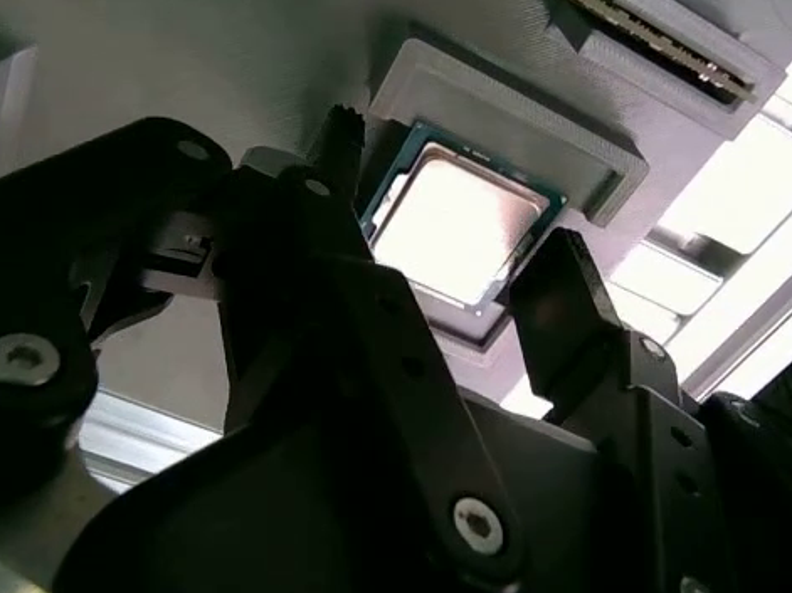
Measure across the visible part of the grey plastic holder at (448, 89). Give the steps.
Real span: about 5.8 cm
Edge pixels: (390, 69), (633, 189)
Span in pixels = sqrt((633 - 390)^2 + (189 - 69)^2) = 271 px
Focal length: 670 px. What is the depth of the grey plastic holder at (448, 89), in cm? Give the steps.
Distance from the camera = focal length * real span / span in pixels = 670 * 5.8 / 271 = 14.3 cm
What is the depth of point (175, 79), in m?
0.143
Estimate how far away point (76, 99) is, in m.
0.146
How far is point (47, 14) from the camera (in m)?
0.136
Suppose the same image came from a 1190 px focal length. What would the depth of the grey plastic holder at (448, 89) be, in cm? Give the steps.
Distance from the camera = focal length * real span / span in pixels = 1190 * 5.8 / 271 = 25.5 cm
